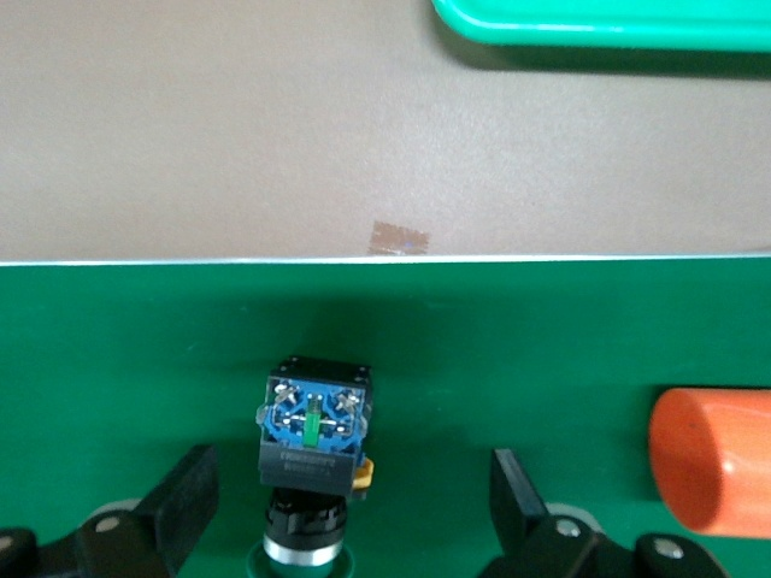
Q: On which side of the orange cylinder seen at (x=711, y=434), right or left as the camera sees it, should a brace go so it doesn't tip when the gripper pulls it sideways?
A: left
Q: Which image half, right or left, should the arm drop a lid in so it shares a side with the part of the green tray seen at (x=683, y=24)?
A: right
